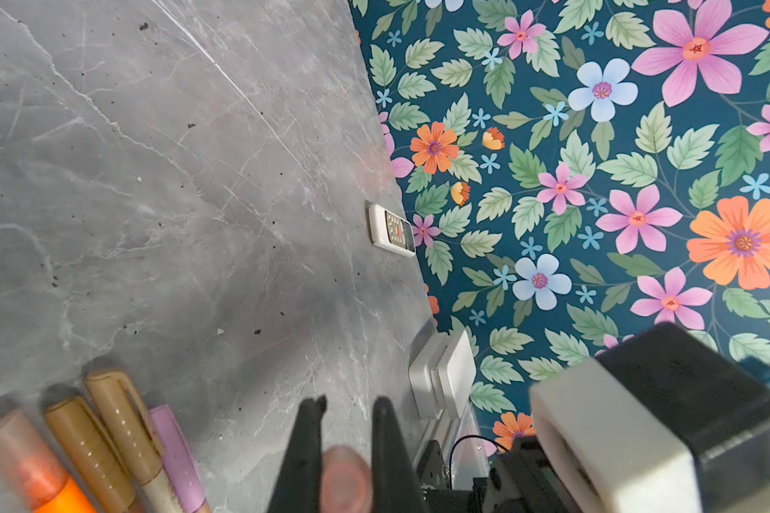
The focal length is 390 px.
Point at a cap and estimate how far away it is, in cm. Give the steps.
Location: (182, 470)
Opposite edges: (154, 407), (199, 508)
Apparent span = √((199 − 154)² + (508 − 407)²) = 111 px
Physical span ≈ 5.9 cm
Depth = focal length × physical span / apparent span = 390 × 5.9 / 111 = 20.7 cm
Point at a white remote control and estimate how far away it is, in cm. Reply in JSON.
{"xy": [391, 231], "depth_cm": 56.1}
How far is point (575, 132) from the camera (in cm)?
62.0
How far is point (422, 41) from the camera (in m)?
0.714
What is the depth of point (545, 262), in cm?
65.6
